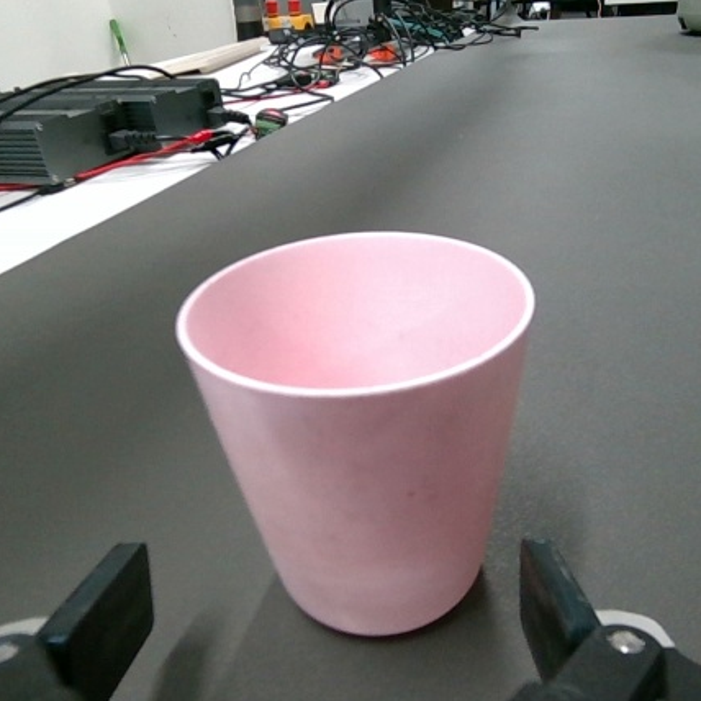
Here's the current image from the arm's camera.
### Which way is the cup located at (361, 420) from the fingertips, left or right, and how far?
right by 0.7 cm

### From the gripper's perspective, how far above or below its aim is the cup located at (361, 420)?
up by 5.4 cm

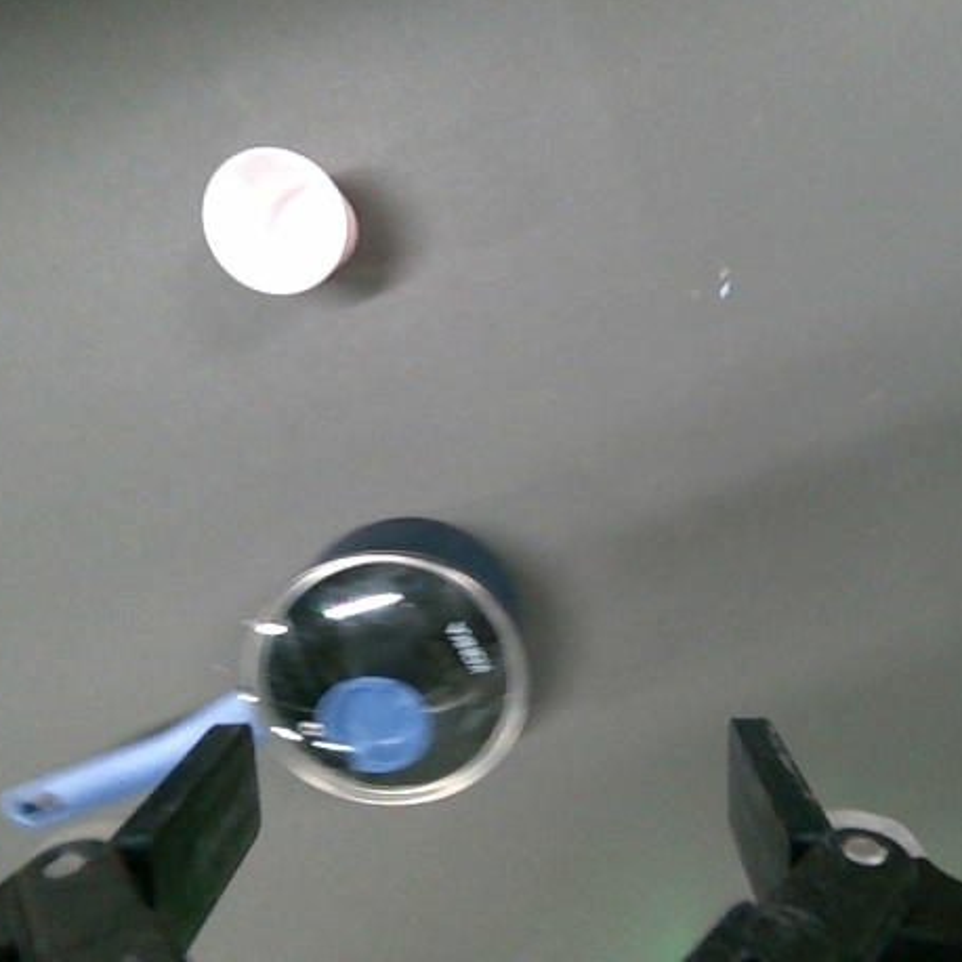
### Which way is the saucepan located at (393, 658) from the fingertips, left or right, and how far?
left by 8.4 cm

